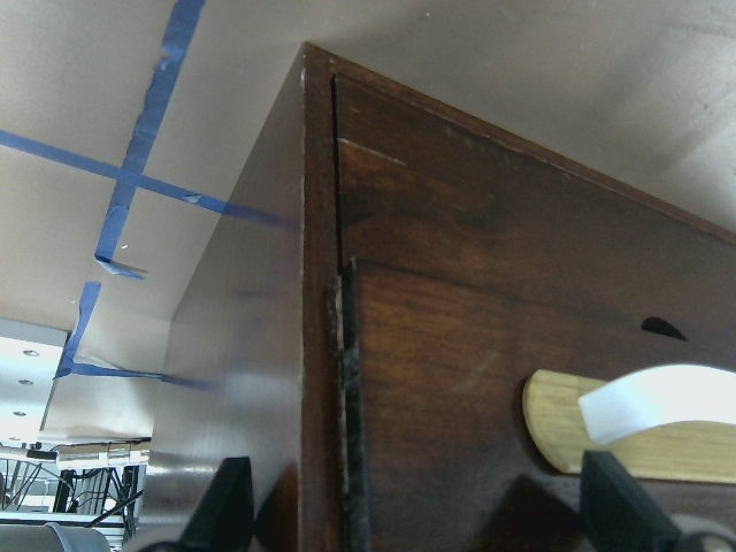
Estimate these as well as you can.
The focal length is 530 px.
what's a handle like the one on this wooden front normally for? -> pulling it open
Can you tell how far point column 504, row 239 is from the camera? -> 0.21 m.
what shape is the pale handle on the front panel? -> It's a curved, arched strip.
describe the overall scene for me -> A dark brown wooden cabinet or box with a drawer-like front sits on a metallic-looking grey surface, seen at a tilt. Blue tape lines cross on the surface to the left, and dark gripper fingers show at the bottom edge. Some cables and metal equipment are visible in the lower left background.
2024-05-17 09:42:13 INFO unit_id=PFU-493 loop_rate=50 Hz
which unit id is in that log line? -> PFU-493
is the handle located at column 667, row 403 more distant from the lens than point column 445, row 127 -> No.
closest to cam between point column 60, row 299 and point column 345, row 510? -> Point column 345, row 510.
